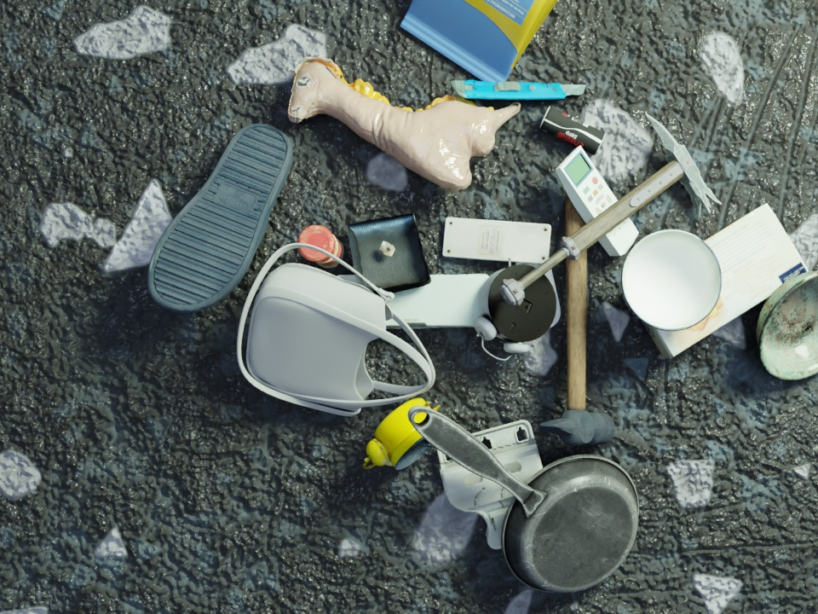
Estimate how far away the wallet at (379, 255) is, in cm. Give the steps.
Edges: (375, 219), (395, 293)
Physical size parallel to the image plane ≈ 9.5 cm
Size in the image = √((395 − 375)² + (293 − 219)²) = 77 px
Focal length ≈ 780 px
Depth = focal length × physical size ÷ size in the image = 780 × 9.5 ÷ 77 = 96.2 cm
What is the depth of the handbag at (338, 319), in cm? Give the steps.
Edges: (237, 363), (434, 365)
Physical size parallel to the image plane ≈ 23.1 cm
Size in the image = √((434 − 237)² + (365 − 363)²) = 197 px
Depth = focal length × physical size ÷ size in the image = 780 × 23.1 ÷ 197 = 91.5 cm
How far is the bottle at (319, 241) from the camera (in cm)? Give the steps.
Edges: (298, 249), (342, 249)
Physical size parallel to the image plane ≈ 5.3 cm
Size in the image = 342 − 298 = 44 px
Depth = focal length × physical size ÷ size in the image = 780 × 5.3 ÷ 44 = 94.0 cm
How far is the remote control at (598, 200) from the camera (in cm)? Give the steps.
Edges: (565, 158), (627, 250)
Physical size parallel to the image plane ≈ 14.0 cm
Size in the image = √((627 − 565)² + (250 − 158)²) = 111 px
Depth = focal length × physical size ÷ size in the image = 780 × 14.0 ÷ 111 = 98.4 cm
